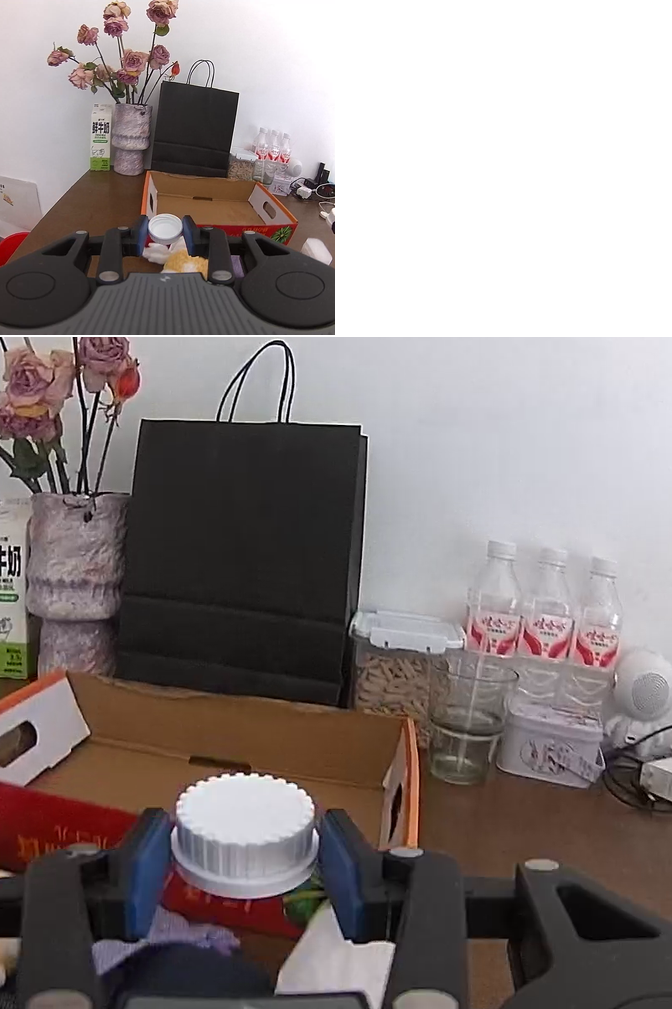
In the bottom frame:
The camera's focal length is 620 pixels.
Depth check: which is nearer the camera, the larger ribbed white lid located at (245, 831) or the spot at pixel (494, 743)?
Going with the larger ribbed white lid located at (245, 831).
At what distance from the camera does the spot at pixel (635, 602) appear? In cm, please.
Approximately 69.0 centimeters.
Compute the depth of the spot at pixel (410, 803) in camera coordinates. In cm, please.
Its depth is about 38.1 centimeters.
